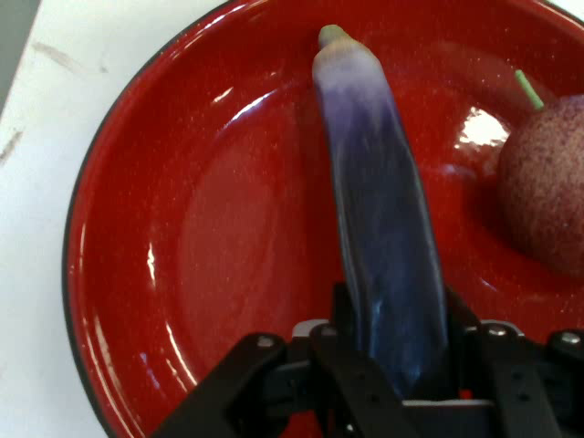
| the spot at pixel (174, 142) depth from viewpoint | 251 mm |
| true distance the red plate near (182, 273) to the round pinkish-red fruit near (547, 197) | 146 mm |
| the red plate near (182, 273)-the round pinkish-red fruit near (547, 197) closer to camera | the round pinkish-red fruit |
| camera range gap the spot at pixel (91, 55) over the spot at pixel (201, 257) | 45 mm |
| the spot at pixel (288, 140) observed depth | 257 mm |
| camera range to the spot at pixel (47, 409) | 230 mm |
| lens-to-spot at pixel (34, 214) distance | 259 mm |
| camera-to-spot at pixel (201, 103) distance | 255 mm |
